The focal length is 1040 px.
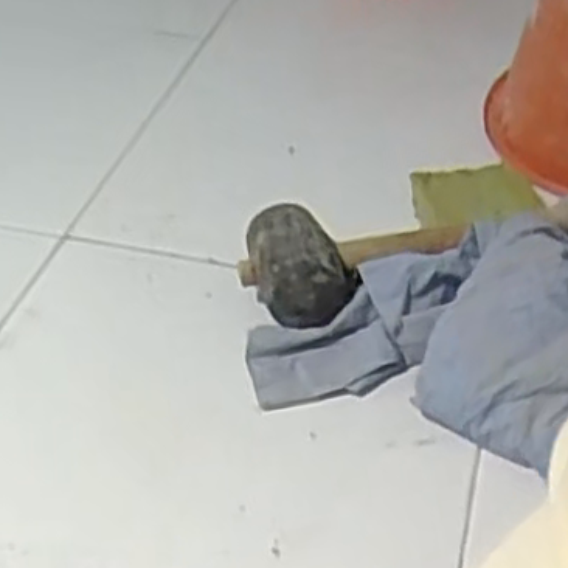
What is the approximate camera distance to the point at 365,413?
2.631ft

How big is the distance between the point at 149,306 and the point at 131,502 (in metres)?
0.211

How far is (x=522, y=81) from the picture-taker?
103.2 cm

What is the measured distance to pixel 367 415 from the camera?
31.55 inches

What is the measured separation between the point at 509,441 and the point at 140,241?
0.403 m

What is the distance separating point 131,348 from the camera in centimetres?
86.6

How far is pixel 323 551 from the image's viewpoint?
2.325 ft

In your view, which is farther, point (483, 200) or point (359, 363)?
point (483, 200)

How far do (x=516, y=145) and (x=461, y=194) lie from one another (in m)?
0.084

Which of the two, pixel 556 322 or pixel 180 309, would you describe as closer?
pixel 556 322

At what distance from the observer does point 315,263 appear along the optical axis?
834 millimetres

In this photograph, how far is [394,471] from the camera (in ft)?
2.516

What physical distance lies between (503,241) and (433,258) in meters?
0.062

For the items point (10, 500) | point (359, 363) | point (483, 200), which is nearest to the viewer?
point (10, 500)

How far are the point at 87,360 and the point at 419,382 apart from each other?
0.270 m

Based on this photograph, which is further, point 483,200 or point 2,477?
point 483,200

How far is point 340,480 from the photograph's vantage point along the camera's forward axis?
2.484ft

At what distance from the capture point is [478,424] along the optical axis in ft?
2.484

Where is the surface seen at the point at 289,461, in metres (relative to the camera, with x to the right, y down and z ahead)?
(0.004, 0.130, 0.767)

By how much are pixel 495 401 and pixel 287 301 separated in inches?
7.09

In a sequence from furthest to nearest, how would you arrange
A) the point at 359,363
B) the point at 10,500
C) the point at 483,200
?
1. the point at 483,200
2. the point at 359,363
3. the point at 10,500

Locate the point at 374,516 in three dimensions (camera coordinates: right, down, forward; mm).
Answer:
(64, 163, 734)

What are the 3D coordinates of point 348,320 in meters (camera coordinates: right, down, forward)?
(0.053, 0.030, 0.851)
